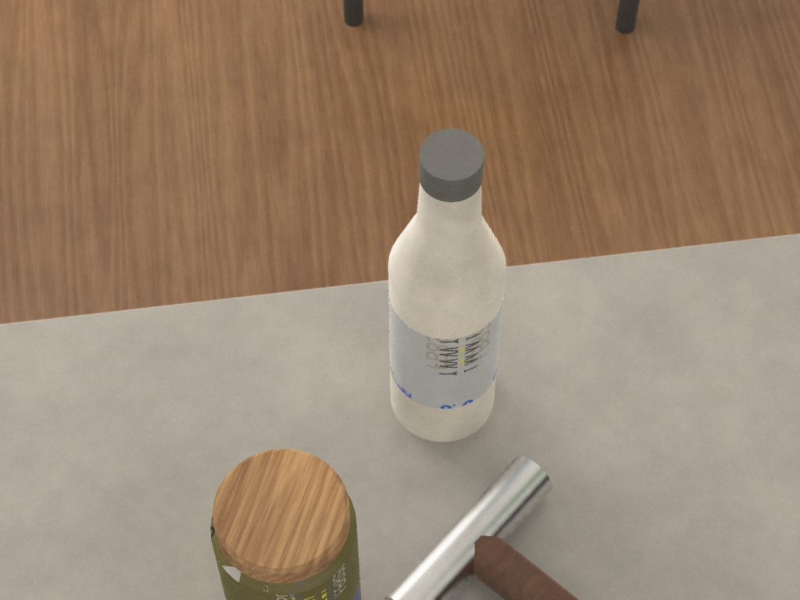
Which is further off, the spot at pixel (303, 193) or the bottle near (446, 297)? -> the spot at pixel (303, 193)
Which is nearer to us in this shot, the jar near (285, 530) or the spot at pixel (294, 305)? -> the jar near (285, 530)
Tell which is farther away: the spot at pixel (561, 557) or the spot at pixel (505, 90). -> the spot at pixel (505, 90)
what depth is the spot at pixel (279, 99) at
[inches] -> 88.1 inches
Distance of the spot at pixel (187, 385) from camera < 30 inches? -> no
